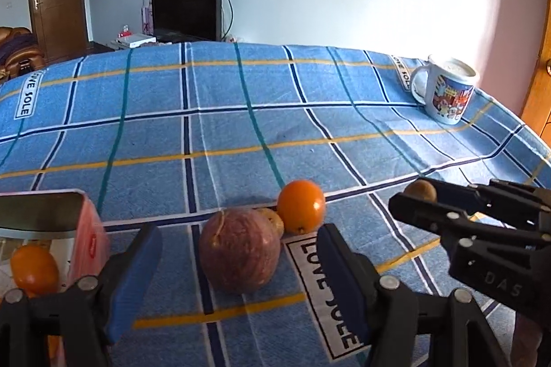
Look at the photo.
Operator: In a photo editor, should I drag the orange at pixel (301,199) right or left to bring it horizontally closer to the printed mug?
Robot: right
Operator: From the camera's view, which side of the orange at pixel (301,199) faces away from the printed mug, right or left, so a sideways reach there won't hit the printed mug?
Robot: left
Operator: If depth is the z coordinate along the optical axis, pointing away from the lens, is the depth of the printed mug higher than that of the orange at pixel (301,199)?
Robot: yes
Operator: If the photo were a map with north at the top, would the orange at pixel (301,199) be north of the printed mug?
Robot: no
